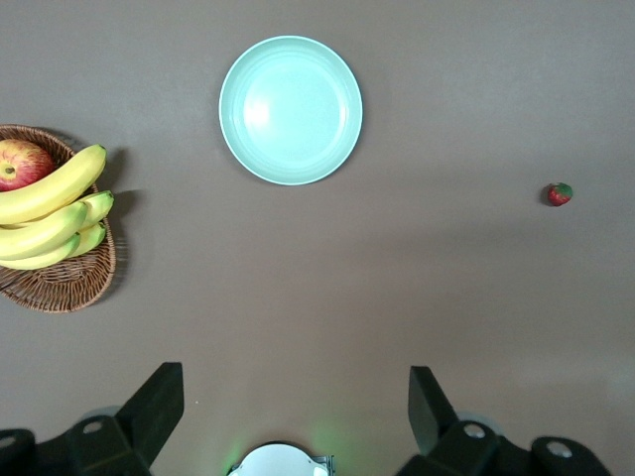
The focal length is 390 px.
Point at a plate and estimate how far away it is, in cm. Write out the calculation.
Pixel: (290, 104)
Edge pixels: (290, 36), (290, 184)
Size in the image = 184 - 36 = 148 px
Actual size ≈ 19.9 cm
Depth = focal length * actual size / size in the image = 390 * 19.9 / 148 = 52.4 cm
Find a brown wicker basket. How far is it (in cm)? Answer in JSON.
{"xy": [66, 287], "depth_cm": 59.9}
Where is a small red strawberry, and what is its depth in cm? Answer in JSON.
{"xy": [559, 192], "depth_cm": 56.8}
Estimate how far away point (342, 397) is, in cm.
68.7
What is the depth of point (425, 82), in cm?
55.3
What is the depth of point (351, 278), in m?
0.627
